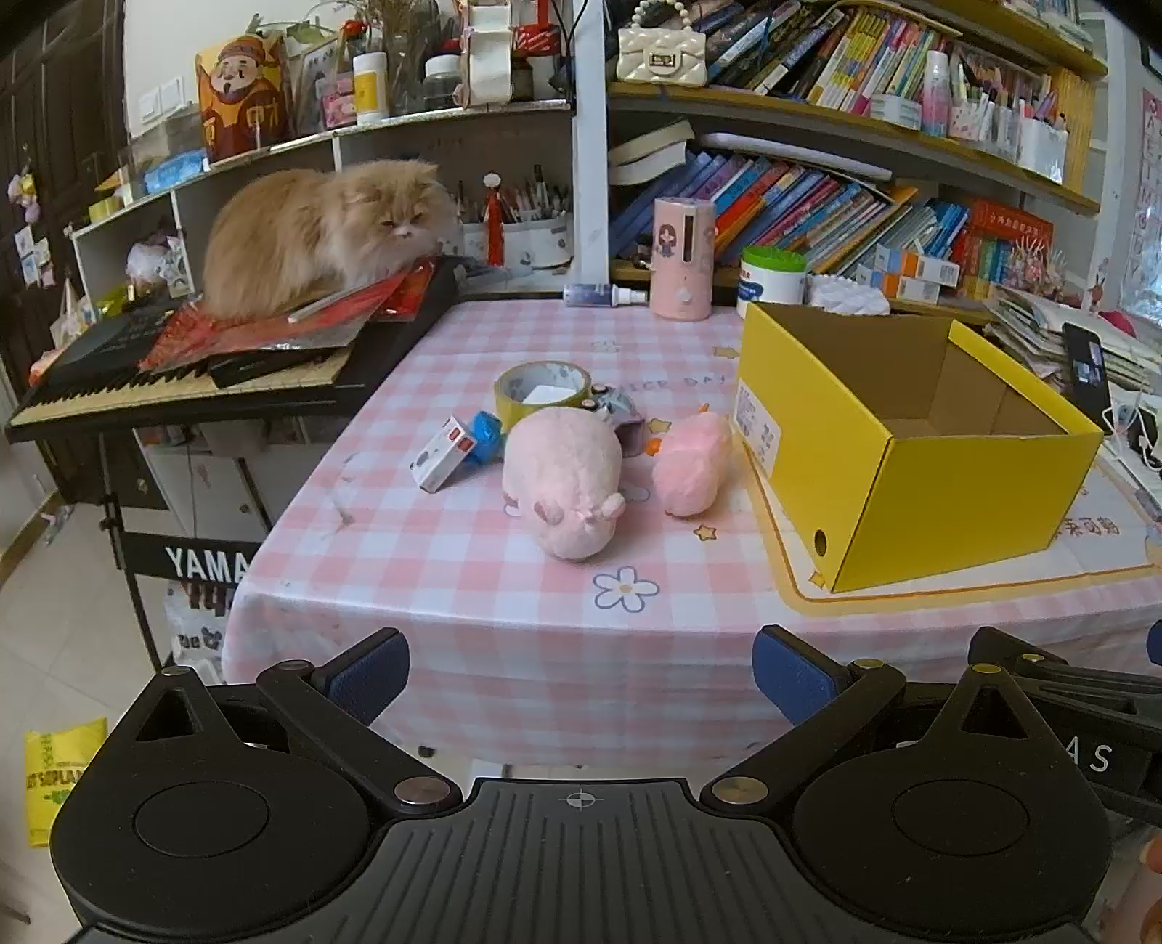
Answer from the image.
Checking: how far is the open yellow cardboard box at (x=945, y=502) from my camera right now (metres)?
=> The open yellow cardboard box at (x=945, y=502) sits about 0.281 m away.
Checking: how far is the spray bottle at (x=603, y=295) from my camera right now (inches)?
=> 28.8 in.
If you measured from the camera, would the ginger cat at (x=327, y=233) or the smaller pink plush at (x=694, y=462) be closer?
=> I'd say the smaller pink plush.
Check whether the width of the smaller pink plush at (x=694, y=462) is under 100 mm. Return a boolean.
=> True
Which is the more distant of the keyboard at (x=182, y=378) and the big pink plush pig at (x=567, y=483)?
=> The keyboard.
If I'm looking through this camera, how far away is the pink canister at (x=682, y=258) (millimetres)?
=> That's 649 mm.
